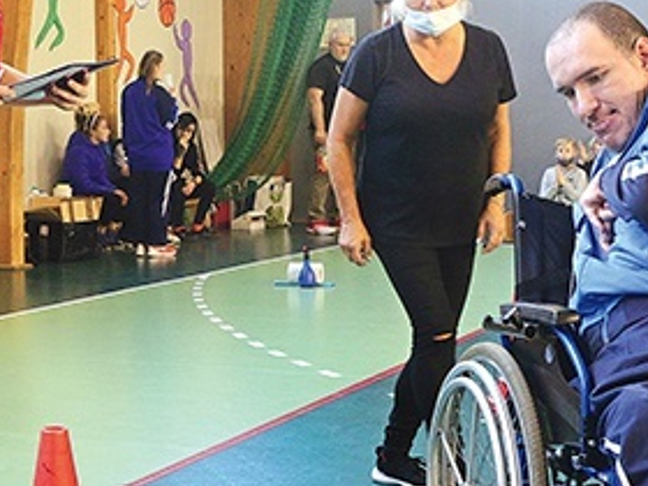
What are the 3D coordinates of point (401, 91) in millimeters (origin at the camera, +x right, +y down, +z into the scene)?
(185, -362, 3565)

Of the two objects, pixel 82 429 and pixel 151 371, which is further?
pixel 151 371

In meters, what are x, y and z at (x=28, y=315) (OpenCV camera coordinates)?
(-1.37, 0.34, 6.92)

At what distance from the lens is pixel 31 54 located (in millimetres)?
9809

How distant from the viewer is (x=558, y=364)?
2556mm

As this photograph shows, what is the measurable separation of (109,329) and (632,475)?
4.61 meters

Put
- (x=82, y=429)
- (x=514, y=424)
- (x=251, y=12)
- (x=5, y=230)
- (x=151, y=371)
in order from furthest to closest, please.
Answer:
(x=251, y=12)
(x=5, y=230)
(x=151, y=371)
(x=82, y=429)
(x=514, y=424)

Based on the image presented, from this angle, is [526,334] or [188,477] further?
[188,477]

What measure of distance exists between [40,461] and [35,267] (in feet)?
21.9

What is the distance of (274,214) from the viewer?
12.4 metres

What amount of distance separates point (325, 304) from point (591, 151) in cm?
484

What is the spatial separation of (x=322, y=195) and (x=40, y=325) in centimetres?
595

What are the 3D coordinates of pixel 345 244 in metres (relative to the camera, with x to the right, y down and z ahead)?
(0.05, 0.00, 3.61)

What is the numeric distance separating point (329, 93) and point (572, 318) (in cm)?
939

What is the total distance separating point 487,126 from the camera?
12.0 feet

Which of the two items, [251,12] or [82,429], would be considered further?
[251,12]

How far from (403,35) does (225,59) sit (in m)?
9.13

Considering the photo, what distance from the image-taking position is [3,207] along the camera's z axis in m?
8.84

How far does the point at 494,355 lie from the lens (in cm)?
261

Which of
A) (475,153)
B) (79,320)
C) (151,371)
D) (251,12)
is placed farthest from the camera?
(251,12)

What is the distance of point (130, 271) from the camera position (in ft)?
29.0

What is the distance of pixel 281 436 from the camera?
4415 mm

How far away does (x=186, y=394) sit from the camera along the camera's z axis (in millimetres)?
5072
